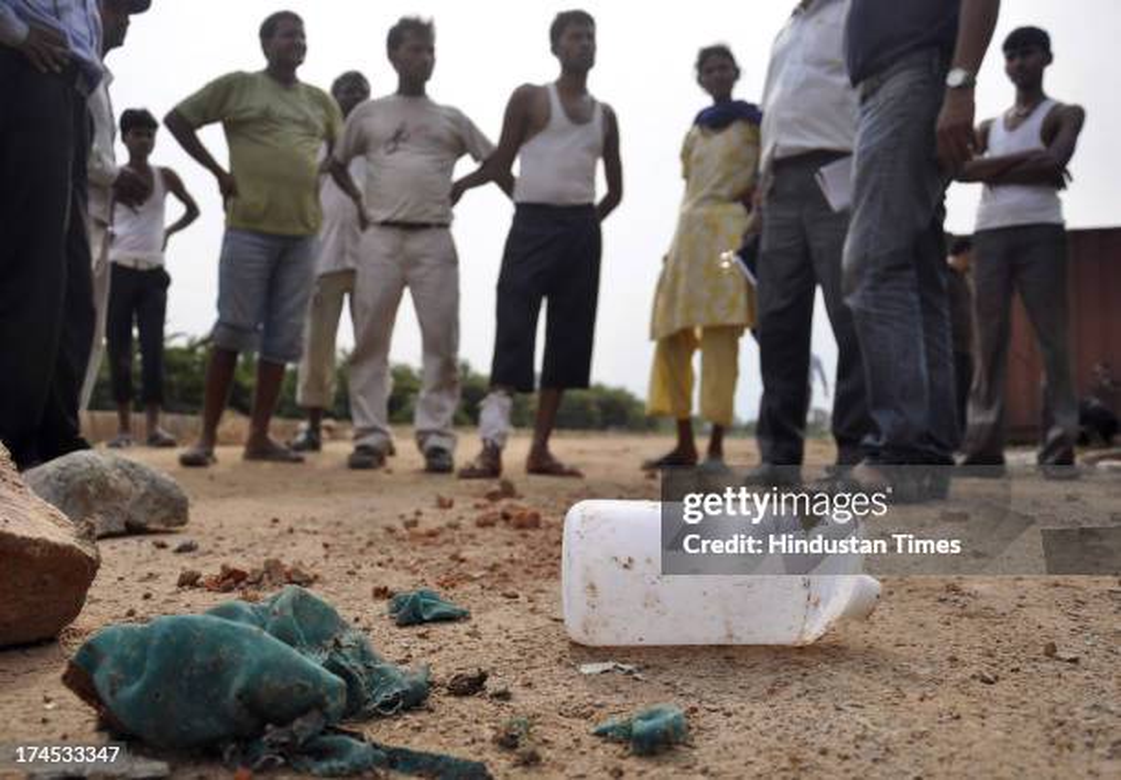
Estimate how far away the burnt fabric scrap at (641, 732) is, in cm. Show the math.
Endpoints: (598, 736), (684, 710)
True span ≈ 11.0 cm
Apparent span = √((684 − 598)² + (736 − 710)²) = 90 px
Focal length ≈ 1030 px
Distance from the camera = focal length × true span ÷ apparent span = 1030 × 11.0 ÷ 90 = 125.9 cm
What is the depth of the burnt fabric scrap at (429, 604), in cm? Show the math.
Endpoints: (389, 617), (467, 609)
True span ≈ 14.2 cm
Apparent span = √((467 − 389)² + (617 − 609)²) = 78 px
Distance from the camera = focal length × true span ÷ apparent span = 1030 × 14.2 ÷ 78 = 187.5 cm
